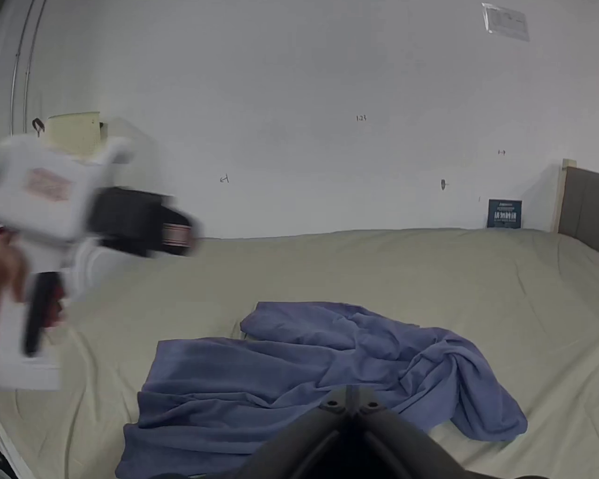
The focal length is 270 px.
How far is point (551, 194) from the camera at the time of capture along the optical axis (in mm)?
846

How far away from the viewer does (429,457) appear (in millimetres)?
47

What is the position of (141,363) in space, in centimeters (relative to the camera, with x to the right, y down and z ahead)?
(-34.5, 24.0, 46.5)

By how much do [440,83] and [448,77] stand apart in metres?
0.049

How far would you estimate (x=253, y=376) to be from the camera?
0.394 m

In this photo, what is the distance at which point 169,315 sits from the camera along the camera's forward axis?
2.086 ft

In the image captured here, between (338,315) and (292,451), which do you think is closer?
(292,451)

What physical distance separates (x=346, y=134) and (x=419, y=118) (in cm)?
30.9

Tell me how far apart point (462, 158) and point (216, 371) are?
1.131 meters

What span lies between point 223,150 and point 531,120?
54.91 inches

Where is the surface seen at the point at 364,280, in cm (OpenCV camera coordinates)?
(16.7, 10.4, 66.4)

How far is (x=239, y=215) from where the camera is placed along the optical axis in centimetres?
127.5

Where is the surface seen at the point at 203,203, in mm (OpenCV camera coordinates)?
(-489, -186, 1306)

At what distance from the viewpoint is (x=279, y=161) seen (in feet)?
3.767

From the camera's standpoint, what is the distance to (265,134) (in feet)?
3.691

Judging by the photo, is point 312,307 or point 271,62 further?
point 271,62

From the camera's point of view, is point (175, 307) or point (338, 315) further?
point (175, 307)

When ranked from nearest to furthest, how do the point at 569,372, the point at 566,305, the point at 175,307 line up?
1. the point at 569,372
2. the point at 566,305
3. the point at 175,307

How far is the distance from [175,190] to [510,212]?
5.372ft

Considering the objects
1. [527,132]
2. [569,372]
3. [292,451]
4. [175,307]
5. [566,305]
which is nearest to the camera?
[292,451]

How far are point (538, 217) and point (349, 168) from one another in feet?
3.050

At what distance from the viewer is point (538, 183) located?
2.814ft

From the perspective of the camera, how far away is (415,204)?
105.8cm
